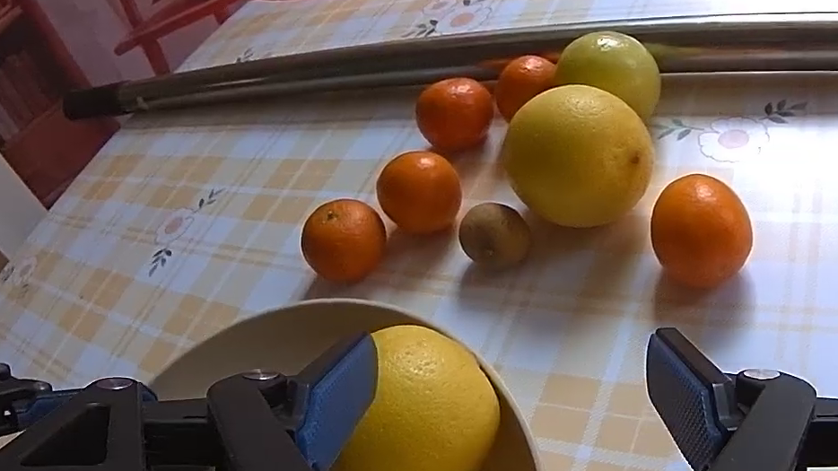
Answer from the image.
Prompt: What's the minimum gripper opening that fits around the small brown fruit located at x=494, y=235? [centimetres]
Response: 2.9cm

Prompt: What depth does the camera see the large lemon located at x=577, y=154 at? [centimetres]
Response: 23.9cm

